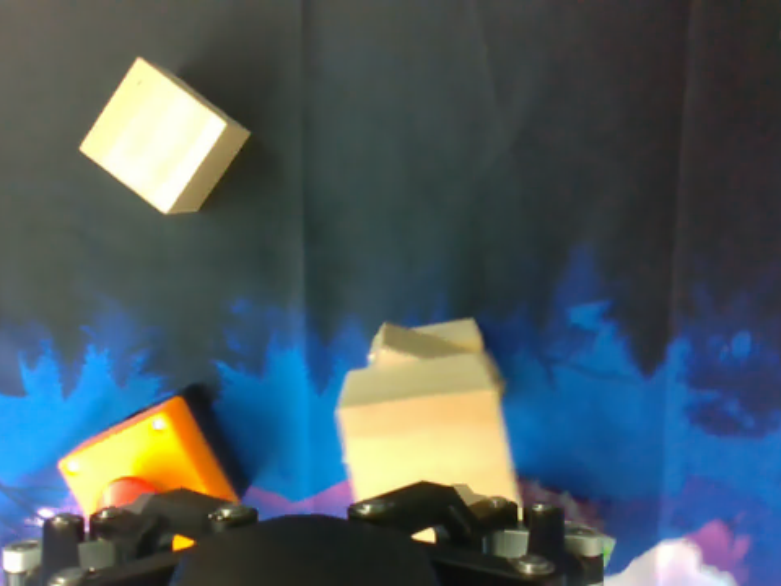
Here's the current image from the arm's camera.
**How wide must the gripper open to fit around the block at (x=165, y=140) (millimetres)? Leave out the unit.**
76

